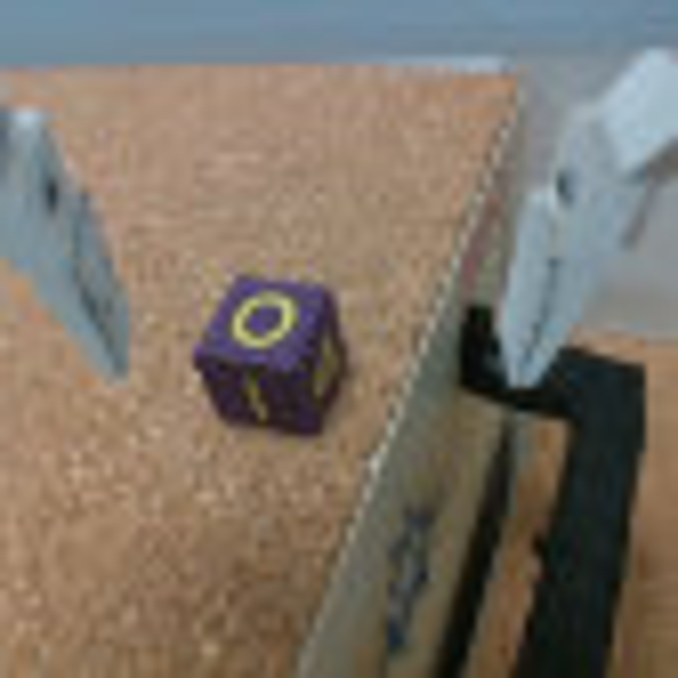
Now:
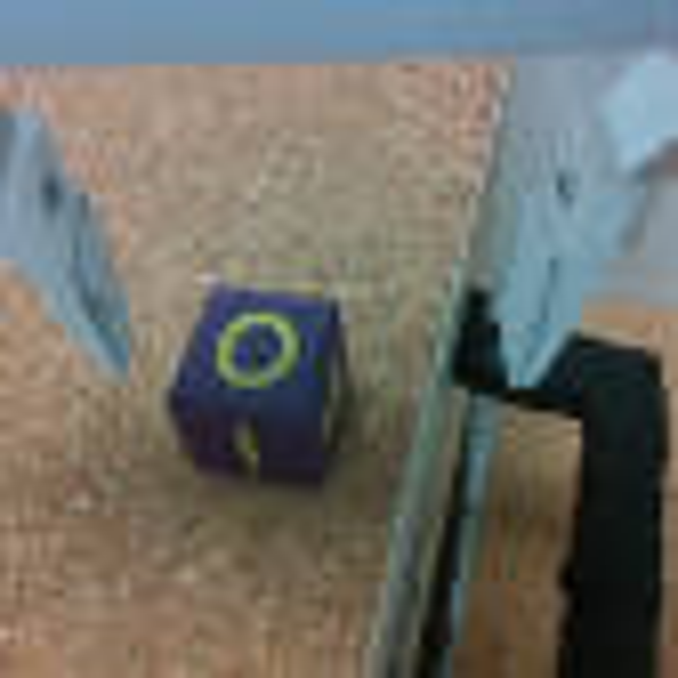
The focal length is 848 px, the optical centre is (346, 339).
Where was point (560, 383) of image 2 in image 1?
[554, 387]
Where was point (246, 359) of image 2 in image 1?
[254, 326]
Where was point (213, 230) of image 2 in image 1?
[253, 246]
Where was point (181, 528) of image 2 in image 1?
[204, 462]
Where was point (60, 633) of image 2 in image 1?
[105, 535]
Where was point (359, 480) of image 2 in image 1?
[346, 432]
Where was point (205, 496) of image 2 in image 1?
[225, 440]
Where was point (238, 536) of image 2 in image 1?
[247, 469]
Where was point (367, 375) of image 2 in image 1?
[362, 356]
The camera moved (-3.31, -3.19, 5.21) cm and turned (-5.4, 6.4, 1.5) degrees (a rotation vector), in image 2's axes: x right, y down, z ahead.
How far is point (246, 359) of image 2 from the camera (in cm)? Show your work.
Match in image 1: (254, 326)
Lens distortion: small
With the camera's turn undone = (254, 326) rotated by (5.4, -6.4, -1.5) degrees = (154, 248)
Parallax in y = 248 − 359 = -111 px
Pixels from centre = 248 − 339 = -91 px
Depth = (focal length × move down − pixels from centre × move ahead) / parallax = (848 × (-3.19) − (-91) × 5.21) / (-111) = (-2705.12 − (-474.11)) / (-111) = -2231.01 / (-111) = 20.1 cm
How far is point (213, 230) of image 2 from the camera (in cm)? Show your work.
Match in image 1: (253, 246)
Lens distortion: small
With the camera's turn undone = (253, 246) rotated by (5.4, -6.4, -1.5) degrees = (150, 165)
Parallax in y = 165 − 230 = -65 px
Pixels from centre = 165 − 339 = -174 px
Depth = (focal length × move down − pixels from centre × move ahead) / parallax = (848 × (-3.19) − (-174) × 5.21) / (-65) = (-2705.12 − (-906.54)) / (-65) = -1798.58 / (-65) = 27.7 cm
